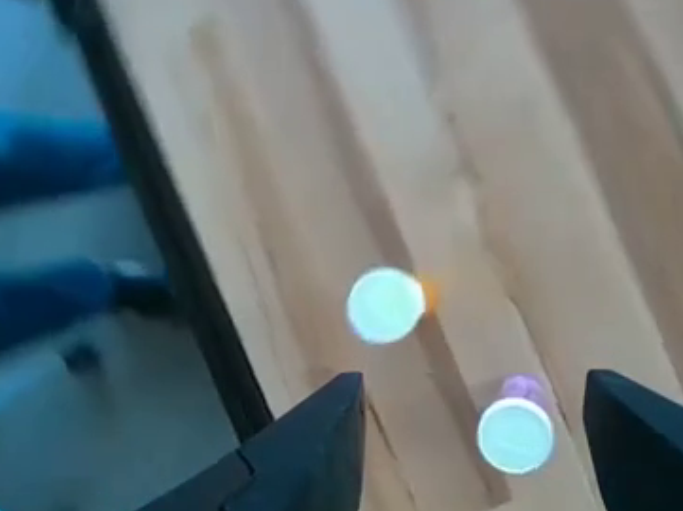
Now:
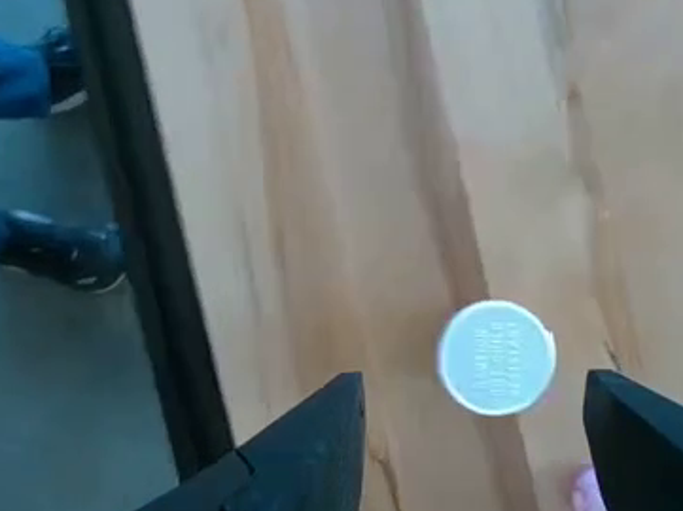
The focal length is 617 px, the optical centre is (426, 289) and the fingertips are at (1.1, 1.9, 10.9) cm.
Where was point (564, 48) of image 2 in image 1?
[437, 81]
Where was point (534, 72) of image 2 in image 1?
[416, 101]
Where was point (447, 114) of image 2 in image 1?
[358, 133]
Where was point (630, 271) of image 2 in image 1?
[513, 236]
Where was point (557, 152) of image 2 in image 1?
[446, 162]
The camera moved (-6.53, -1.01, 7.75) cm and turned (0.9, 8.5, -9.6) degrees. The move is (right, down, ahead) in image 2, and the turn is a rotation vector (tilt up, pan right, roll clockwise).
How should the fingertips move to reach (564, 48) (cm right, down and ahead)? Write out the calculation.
In image 1: (437, 81)
Lens distortion: small
With the camera's turn undone = (437, 81) rotated by (-0.9, -8.5, 9.6) degrees = (380, 88)
Shift in x = 380 - 564 = -184 px
Pixels from centre = 380 - 426 = -46 px
Depth = (focal length * move right - pixels from centre * move ahead) / shift = (617 * (-6.53) - (-46) * 7.75) / (-184) = (-4029.01 - (-356.5)) / (-184) = -3672.51 / (-184) = 20.0 cm
Right of the camera = (x - centre x) * depth / focal length = (564 - 426) * 20.0 / 617 = 4.5 cm
Down from the camera = (y - centre y) * depth / focal length = (48 - 289) * 20.0 / 617 = -7.8 cm
From the fingertips = (right, down, depth) - fingertips = (4.5, -7.8, 20.0) - (1.1, 1.9, 10.9) = (3.4, -9.7, 9.1) cm
Is that point where the fingertips would close? no
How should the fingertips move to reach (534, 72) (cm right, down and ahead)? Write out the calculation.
In image 1: (416, 101)
Lens distortion: small
With the camera's turn undone = (416, 101) rotated by (-0.9, -8.5, 9.6) degrees = (355, 103)
Shift in x = 355 - 534 = -179 px
Pixels from centre = 355 - 426 = -71 px
Depth = (focal length * move right - pixels from centre * move ahead) / shift = (617 * (-6.53) - (-71) * 7.75) / (-179) = (-4029.01 - (-550.25)) / (-179) = -3478.76 / (-179) = 19.4 cm
Right of the camera = (x - centre x) * depth / focal length = (534 - 426) * 19.4 / 617 = 3.4 cm
Down from the camera = (y - centre y) * depth / focal length = (72 - 289) * 19.4 / 617 = -6.8 cm
From the fingertips = (right, down, depth) - fingertips = (3.4, -6.8, 19.4) - (1.1, 1.9, 10.9) = (2.3, -8.7, 8.5) cm
Is that point where the fingertips would close? no
